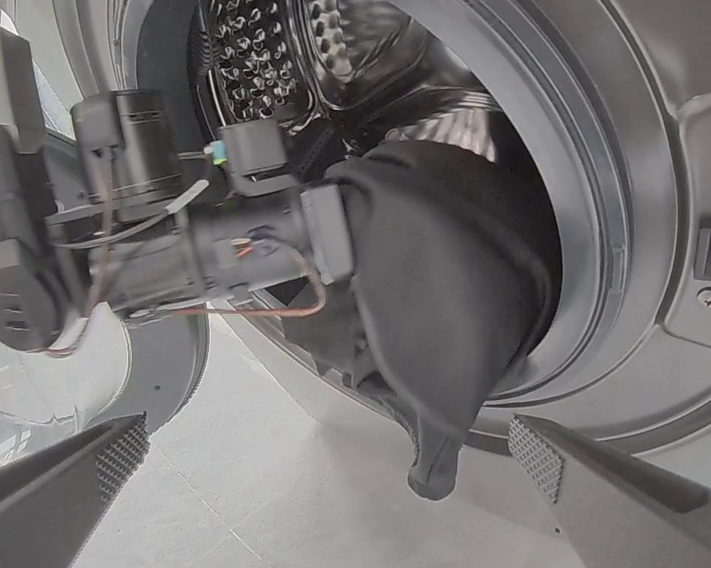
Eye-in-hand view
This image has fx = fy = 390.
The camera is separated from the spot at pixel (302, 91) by fifty-one centimetres.
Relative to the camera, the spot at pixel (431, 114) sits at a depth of forty-five centimetres.
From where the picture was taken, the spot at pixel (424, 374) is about eighteen centimetres away.
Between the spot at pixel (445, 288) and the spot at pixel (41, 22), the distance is thirty-six centimetres.
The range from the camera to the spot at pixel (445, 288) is seventeen centimetres.
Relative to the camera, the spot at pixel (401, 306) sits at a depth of eighteen centimetres.
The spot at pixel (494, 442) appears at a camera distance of thirty centimetres.
